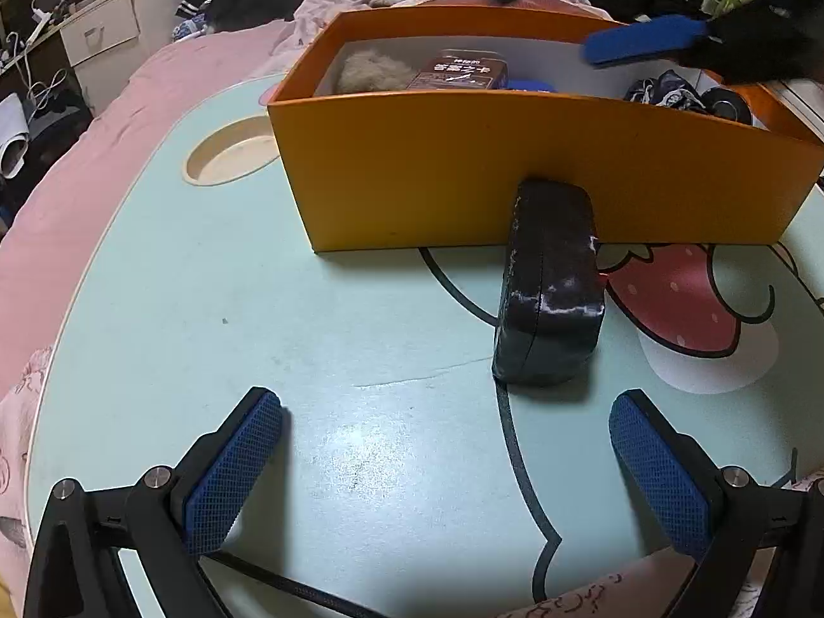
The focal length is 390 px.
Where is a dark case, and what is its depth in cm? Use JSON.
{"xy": [547, 293], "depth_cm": 9.4}
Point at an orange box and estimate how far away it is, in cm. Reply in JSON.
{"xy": [510, 172], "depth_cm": 12.4}
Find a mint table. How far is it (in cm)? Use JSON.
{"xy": [205, 313], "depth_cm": 13.3}
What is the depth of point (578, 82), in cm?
21.2
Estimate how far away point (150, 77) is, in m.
0.686
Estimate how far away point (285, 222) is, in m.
0.164
